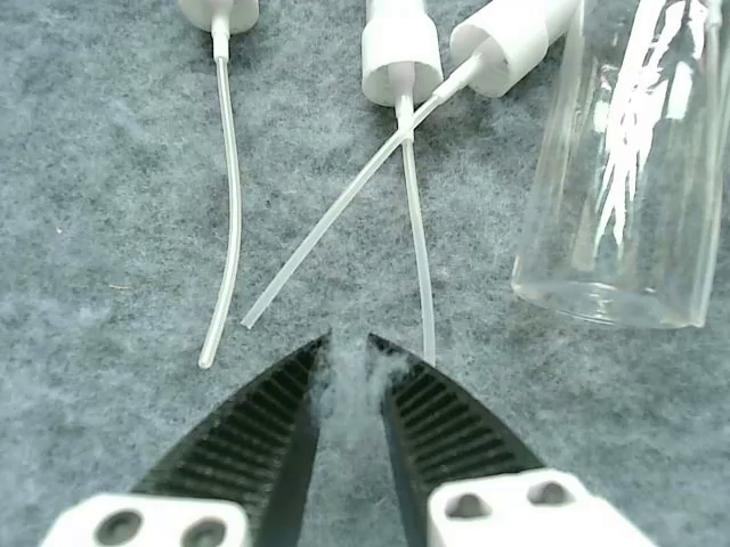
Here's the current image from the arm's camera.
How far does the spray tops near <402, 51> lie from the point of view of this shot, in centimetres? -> About 14.2 centimetres
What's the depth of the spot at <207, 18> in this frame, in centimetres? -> About 15.9 centimetres
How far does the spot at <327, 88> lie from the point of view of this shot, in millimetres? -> About 163 millimetres
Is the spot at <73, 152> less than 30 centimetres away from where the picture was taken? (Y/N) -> Y
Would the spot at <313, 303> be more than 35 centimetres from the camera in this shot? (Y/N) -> N
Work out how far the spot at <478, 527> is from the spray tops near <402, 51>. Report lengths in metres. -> About 0.120 metres
